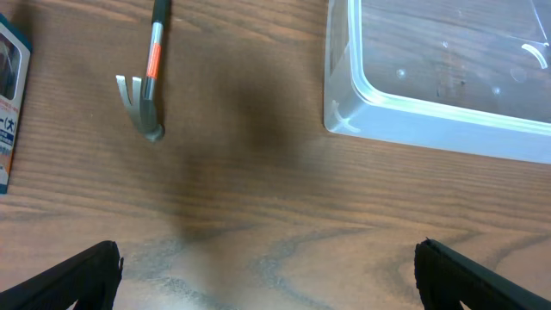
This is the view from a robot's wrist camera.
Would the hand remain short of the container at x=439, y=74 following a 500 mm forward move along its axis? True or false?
false
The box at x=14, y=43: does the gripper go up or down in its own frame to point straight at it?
up
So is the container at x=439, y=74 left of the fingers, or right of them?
right
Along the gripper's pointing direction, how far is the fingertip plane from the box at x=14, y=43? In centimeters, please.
16.9 cm
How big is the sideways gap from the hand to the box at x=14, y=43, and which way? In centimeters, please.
left by 21.2 cm
